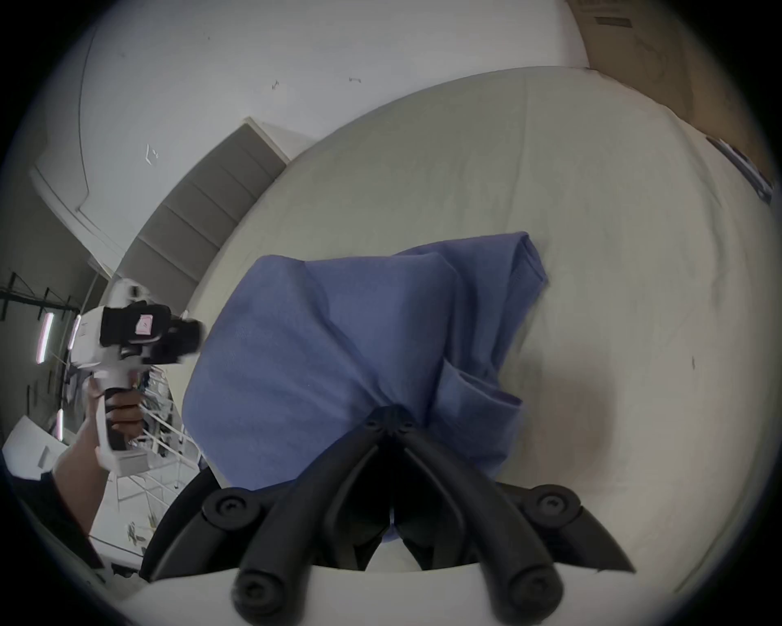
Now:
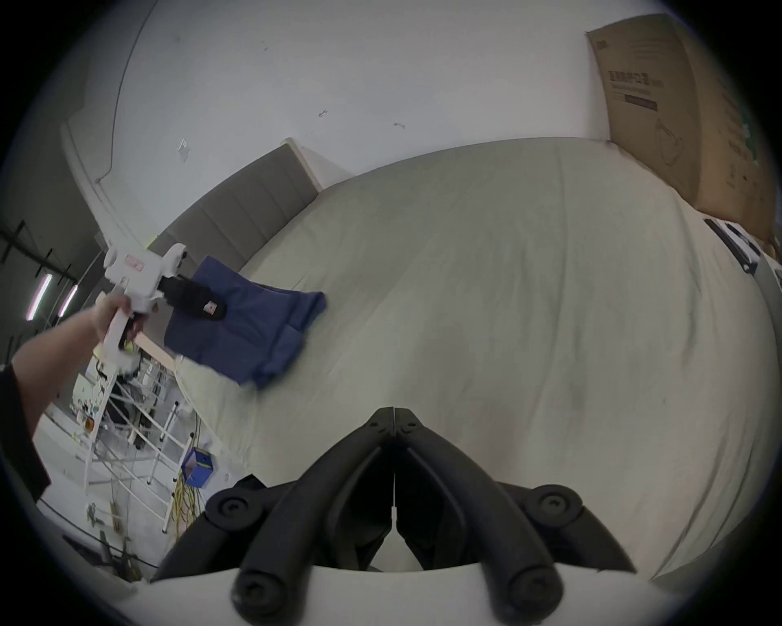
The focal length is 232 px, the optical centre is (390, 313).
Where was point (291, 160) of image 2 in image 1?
[253, 138]
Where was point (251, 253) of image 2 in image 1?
[222, 239]
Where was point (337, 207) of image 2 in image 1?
[295, 174]
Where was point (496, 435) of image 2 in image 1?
hidden
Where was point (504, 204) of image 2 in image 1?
[451, 126]
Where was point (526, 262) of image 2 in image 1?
[467, 176]
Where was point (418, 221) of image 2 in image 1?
[357, 164]
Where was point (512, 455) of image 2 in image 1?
hidden
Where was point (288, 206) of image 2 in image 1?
[256, 184]
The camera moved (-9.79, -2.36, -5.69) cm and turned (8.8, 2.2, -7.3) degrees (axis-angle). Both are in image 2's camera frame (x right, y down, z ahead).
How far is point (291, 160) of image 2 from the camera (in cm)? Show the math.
Same point in image 1: (253, 138)
Lens distortion: too large to triangulate
Depth by eye ~ 99.3 cm
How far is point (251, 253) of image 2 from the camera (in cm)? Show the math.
Same point in image 1: (222, 239)
Lens distortion: too large to triangulate
Depth by eye ~ 86.1 cm
